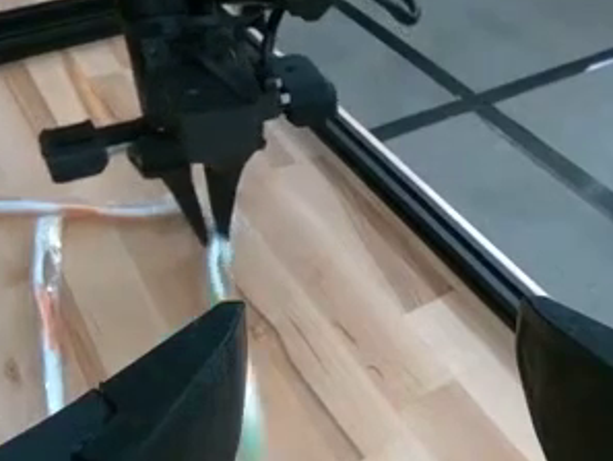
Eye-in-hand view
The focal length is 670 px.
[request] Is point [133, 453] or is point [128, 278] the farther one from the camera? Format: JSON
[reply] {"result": "point [128, 278]"}
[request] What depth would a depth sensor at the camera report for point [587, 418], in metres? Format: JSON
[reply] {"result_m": 0.088}
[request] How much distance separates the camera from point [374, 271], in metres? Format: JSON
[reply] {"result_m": 0.458}
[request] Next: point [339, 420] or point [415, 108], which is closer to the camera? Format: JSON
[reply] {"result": "point [339, 420]"}
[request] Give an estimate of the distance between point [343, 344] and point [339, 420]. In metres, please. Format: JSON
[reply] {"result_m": 0.053}
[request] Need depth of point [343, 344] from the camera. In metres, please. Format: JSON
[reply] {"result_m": 0.416}
